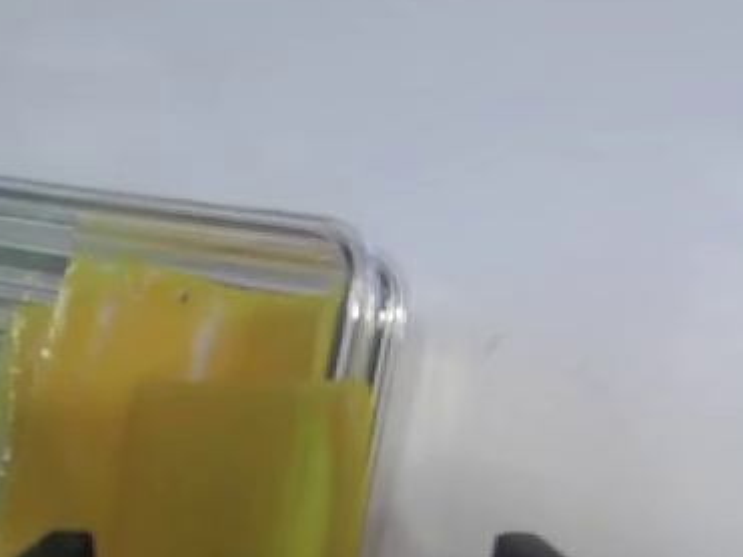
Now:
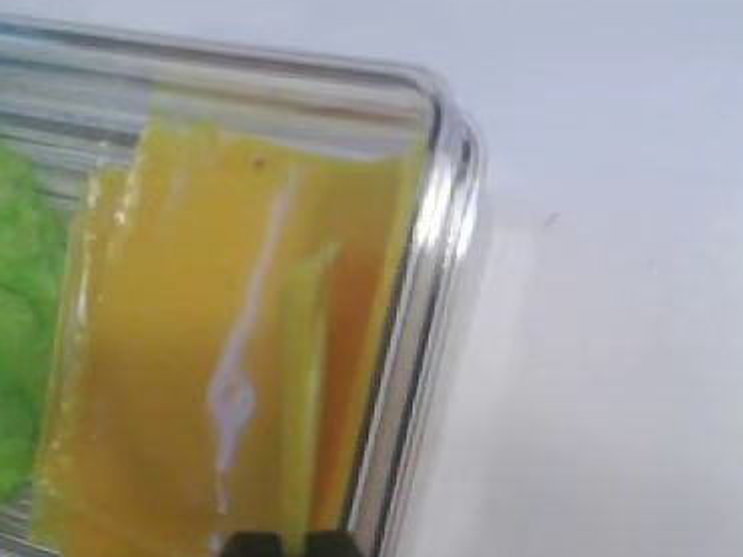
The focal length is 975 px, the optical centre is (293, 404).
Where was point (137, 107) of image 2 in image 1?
[63, 239]
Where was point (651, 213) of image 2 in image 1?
[575, 334]
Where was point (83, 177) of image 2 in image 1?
[8, 311]
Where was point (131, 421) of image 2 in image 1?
out of view
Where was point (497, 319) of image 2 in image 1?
[430, 442]
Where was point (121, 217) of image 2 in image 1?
[45, 351]
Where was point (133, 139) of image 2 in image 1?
[59, 271]
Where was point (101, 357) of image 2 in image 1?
[25, 495]
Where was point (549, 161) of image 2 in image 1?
[473, 285]
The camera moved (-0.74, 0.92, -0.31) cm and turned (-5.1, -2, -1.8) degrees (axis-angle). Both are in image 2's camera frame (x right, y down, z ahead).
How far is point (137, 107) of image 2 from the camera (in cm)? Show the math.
In image 1: (63, 239)
Lens distortion: small
With the camera's turn undone = (63, 239) rotated by (5.1, 2, 1.8) degrees = (101, 143)
Disparity in x = 101 - 137 = -36 px
Pixels from centre = 101 - 293 = -192 px
Depth = (focal length × move right - pixels from centre × move ahead) / disparity = (975 × (-0.74) - (-192) × (-0.31)) / (-36) = (-721.5 - 59.52) / (-36) = -781.02 / (-36) = 21.7 cm
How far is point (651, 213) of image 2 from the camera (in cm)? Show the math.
In image 1: (575, 334)
Lens distortion: small
With the camera's turn undone = (575, 334) rotated by (5.1, 2, 1.8) degrees = (619, 254)
Disparity in y = 254 - 213 = 41 px
Pixels from centre = 254 - 404 = -150 px
Depth = (focal length × move down - pixels from centre × move ahead) / disparity = (975 × 0.92 - (-150) × (-0.31)) / 41 = (897 - 46.5) / 41 = 850.5 / 41 = 20.7 cm
